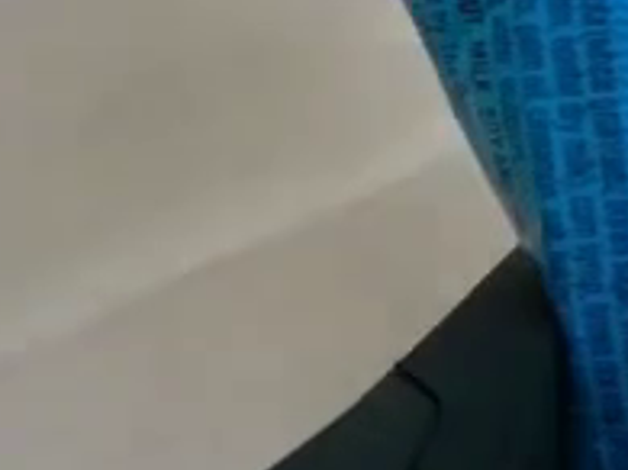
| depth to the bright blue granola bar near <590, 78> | 7.3 cm |
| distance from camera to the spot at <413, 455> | 6.5 cm |
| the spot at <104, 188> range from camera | 15.3 cm |
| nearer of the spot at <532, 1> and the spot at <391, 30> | the spot at <532, 1> |
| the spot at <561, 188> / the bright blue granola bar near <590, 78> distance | 0.9 cm |
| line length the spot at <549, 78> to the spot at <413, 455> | 2.9 cm |
